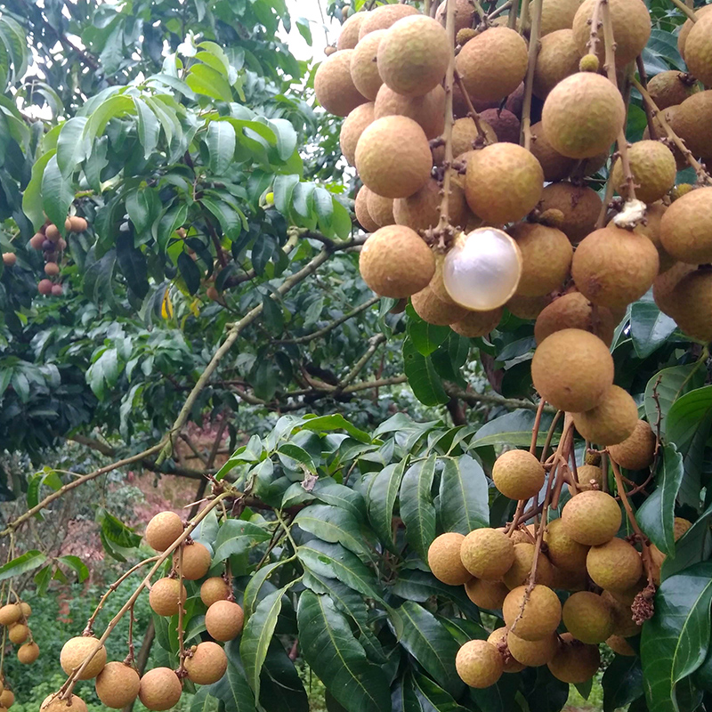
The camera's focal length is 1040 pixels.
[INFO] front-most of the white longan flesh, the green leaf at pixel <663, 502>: the white longan flesh
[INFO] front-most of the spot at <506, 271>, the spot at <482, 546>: the spot at <506, 271>
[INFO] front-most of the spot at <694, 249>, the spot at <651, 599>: the spot at <694, 249>
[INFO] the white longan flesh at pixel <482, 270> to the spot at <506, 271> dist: 0.3 inches
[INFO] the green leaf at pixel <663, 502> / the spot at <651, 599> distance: 1.6 inches
